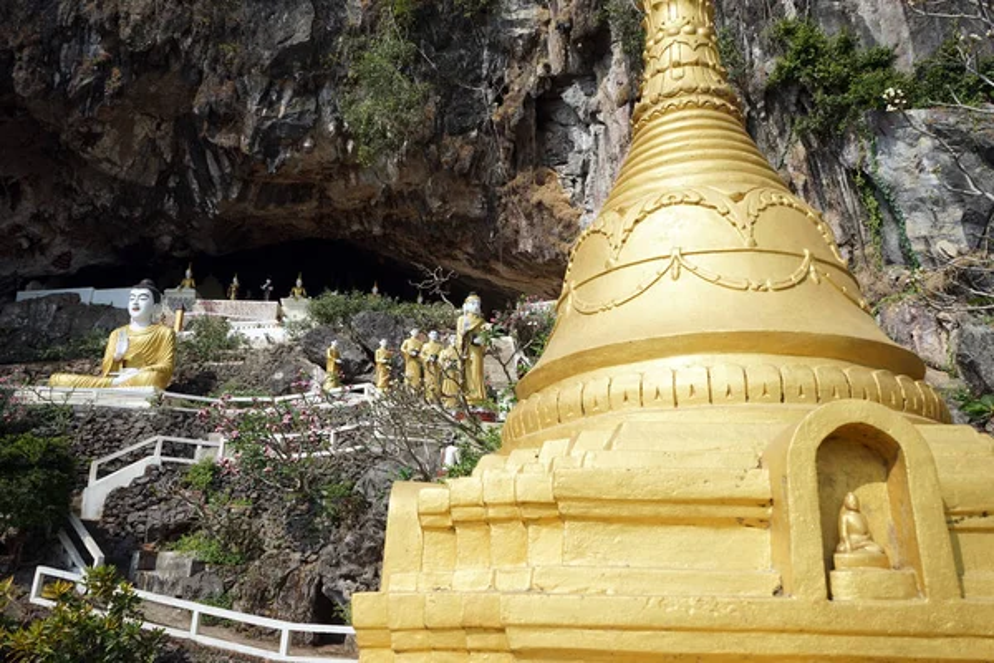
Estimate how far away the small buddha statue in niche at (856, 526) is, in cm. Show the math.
Endpoints: (852, 492), (852, 568)
True size: about 22.9 cm
Size in pixels = 568 - 492 = 76 px
Focal length: about 750 px
Distance = focal length * true size / size in pixels = 750 * 22.9 / 76 = 226.0 cm
